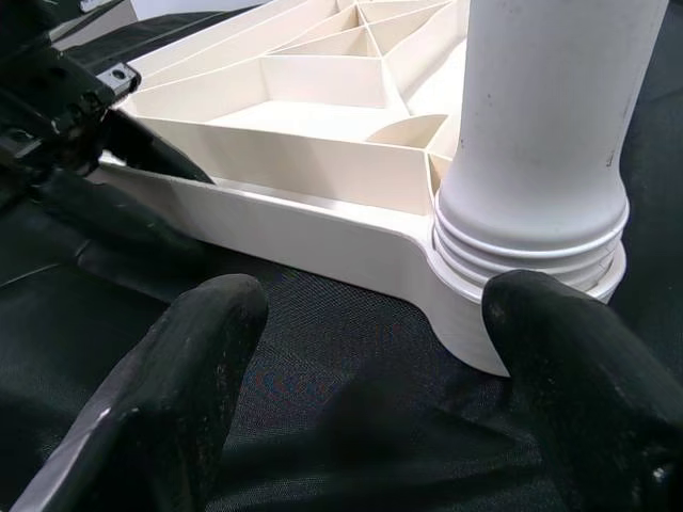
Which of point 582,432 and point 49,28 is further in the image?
point 49,28

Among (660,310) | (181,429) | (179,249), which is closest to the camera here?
(181,429)

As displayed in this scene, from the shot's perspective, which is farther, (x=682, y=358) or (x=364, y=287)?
(x=364, y=287)

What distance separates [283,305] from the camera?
168 millimetres

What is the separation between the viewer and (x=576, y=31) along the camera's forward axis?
7.5 centimetres

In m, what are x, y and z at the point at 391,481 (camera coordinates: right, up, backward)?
(0.013, -0.062, -0.115)

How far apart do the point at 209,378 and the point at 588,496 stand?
0.197 feet

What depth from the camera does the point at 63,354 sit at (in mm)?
169

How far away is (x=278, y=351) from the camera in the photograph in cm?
15.1

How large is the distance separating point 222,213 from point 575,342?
14.5cm

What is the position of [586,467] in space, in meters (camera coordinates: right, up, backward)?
(0.036, -0.032, -0.064)

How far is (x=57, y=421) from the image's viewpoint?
0.475 feet

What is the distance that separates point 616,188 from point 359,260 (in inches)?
3.26

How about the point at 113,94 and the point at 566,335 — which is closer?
the point at 566,335

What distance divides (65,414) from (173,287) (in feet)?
0.201

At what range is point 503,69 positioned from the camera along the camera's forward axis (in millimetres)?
83

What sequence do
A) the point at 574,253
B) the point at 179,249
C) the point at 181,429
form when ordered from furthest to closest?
the point at 179,249, the point at 574,253, the point at 181,429

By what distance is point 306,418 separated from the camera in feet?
0.430

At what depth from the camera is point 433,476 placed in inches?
4.48

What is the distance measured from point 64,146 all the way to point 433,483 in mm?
174

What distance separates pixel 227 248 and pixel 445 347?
10.9 cm

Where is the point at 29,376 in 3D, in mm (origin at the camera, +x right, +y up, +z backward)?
(-117, -47, -162)

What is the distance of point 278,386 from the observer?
141mm
